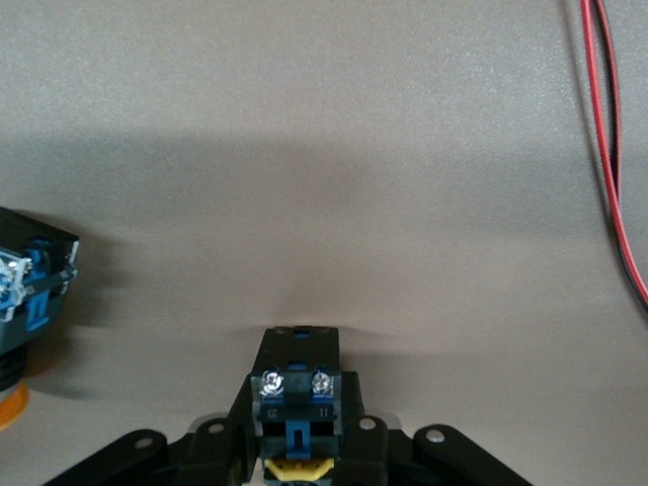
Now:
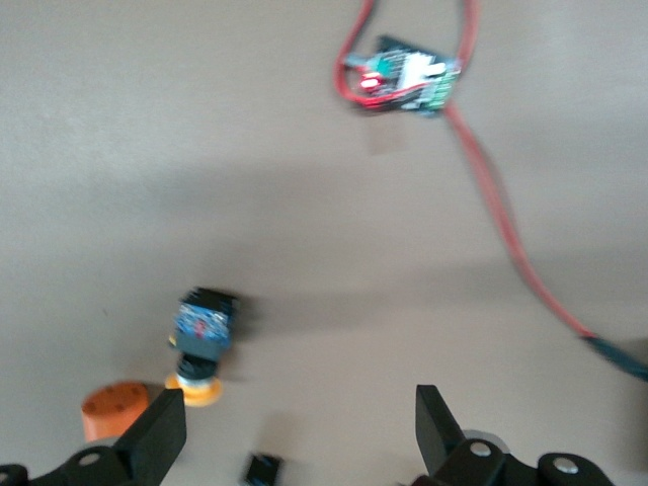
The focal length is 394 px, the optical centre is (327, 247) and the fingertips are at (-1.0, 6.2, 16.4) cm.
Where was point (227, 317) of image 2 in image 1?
[34, 267]
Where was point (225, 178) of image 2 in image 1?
out of view
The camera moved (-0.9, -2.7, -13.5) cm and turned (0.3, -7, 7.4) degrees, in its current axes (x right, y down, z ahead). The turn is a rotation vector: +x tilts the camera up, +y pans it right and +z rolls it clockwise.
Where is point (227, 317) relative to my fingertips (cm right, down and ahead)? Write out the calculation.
In image 1: (34, 267)
Lens distortion: small
With the camera's turn undone = (34, 267) rotated by (-0.3, 7, -7.4) degrees = (107, 299)
Disparity in x = 107 - 227 = -120 px
Pixels from centre = 107 - 327 = -220 px
Depth = (focal length * move right - pixels from centre * move ahead) / disparity = (394 * (-0.9) - (-220) * (-13.5)) / (-120) = (-354.6 - 2970) / (-120) = -3324.6 / (-120) = 27.7 cm
Right of the camera = (x - centre x) * depth / focal length = (227 - 327) * 27.7 / 394 = -7.0 cm
Down from the camera = (y - centre y) * depth / focal length = (317 - 247) * 27.7 / 394 = 4.9 cm
From the fingertips = (right, down, depth) - fingertips = (-7.0, 4.9, 27.7) - (-1.0, 6.2, 16.4) = (-6.0, -1.3, 11.3) cm
Between the fingers? no
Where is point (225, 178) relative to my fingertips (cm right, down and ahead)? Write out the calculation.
In image 1: out of view, so can't triangulate
Depth by eye ≈ 26.7 cm
Right of the camera = (x - centre x) * depth / focal length = (225 - 327) * 26.7 / 394 = -6.9 cm
Down from the camera = (y - centre y) * depth / focal length = (178 - 247) * 26.7 / 394 = -4.7 cm
From the fingertips = (right, down, depth) - fingertips = (-6.9, -4.7, 26.7) - (-1.0, 6.2, 16.4) = (-5.9, -10.9, 10.3) cm
Between the fingers? no
